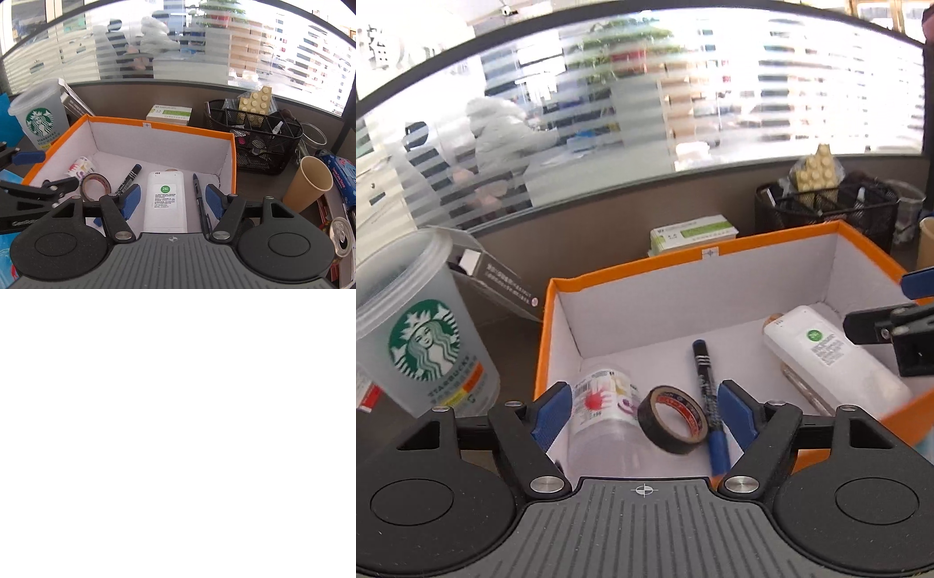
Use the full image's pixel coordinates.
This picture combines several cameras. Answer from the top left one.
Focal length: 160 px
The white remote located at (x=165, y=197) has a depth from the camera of 21.5cm.
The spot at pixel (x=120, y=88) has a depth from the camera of 38.3cm.
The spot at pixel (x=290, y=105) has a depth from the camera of 30.2cm.
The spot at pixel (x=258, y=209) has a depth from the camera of 7.8cm.
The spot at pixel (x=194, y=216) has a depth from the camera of 24.9cm.
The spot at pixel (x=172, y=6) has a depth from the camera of 23.9cm.
